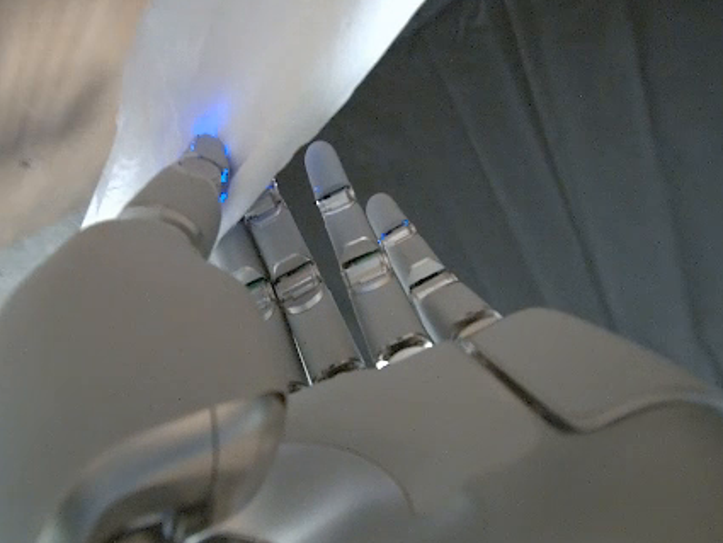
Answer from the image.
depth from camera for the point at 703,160 Approximately 20.6 in
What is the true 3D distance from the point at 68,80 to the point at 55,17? Approximately 3.0 in
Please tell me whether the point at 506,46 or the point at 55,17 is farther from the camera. The point at 506,46
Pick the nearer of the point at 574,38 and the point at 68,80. The point at 68,80
